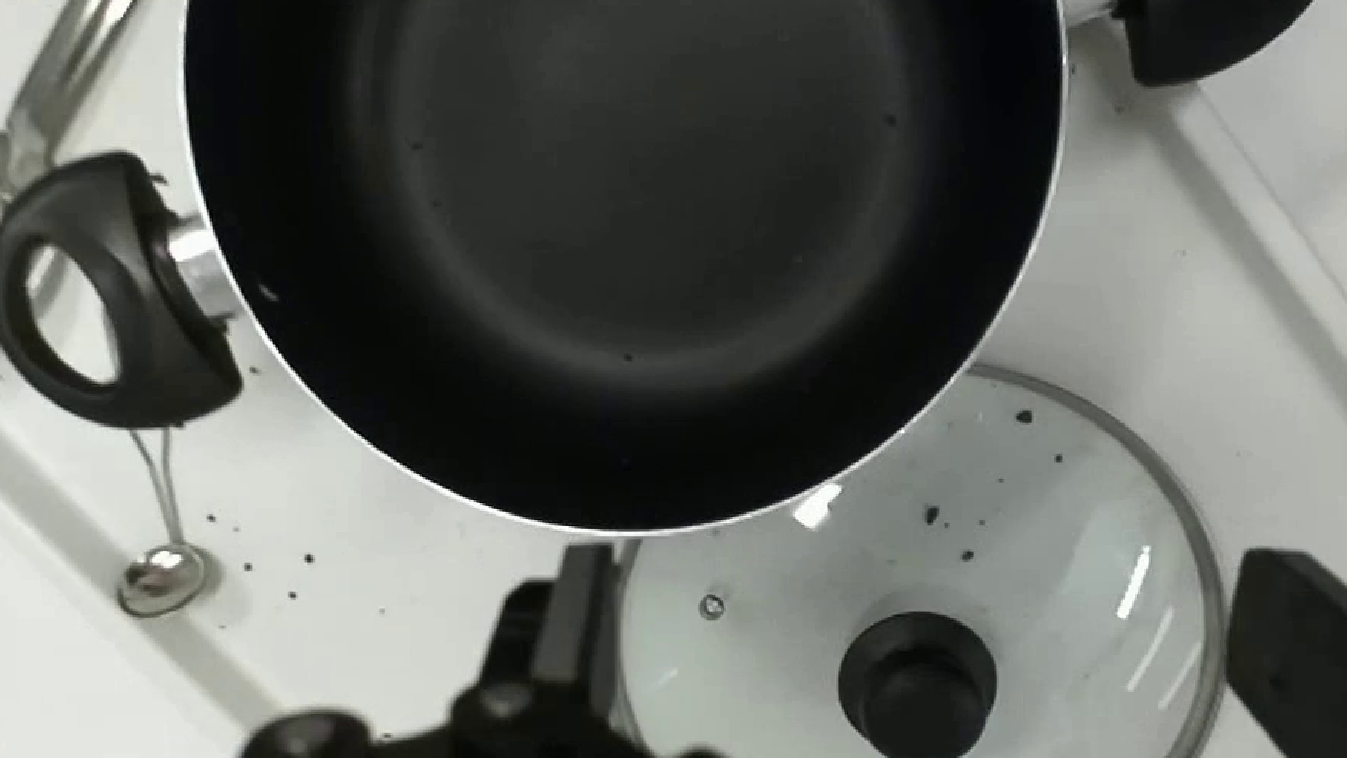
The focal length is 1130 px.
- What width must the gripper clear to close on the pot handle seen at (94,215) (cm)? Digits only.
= 5.7
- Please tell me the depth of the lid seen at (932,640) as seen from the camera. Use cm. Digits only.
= 45.5
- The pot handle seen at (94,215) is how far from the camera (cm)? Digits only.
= 32.3
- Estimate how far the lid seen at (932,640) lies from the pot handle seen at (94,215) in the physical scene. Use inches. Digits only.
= 13.0
